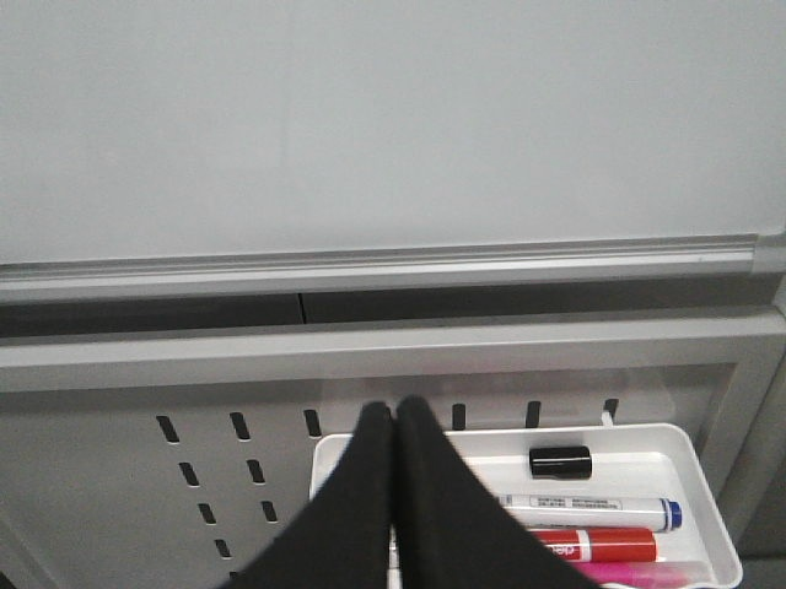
Query: On which side of the red marker at (602, 540), right or left as the camera sees it, should a brace go so it doesn't tip when the gripper pulls it sideways?
Result: left
Query: Starting from the centre of the picture, which direction leads away from the pink marker at (631, 572), left or right?
Result: left
Query: Compared with the spot now at the image centre, does the red marker at (602, 540) slip out of the picture later or earlier when the camera turns left?
Result: earlier
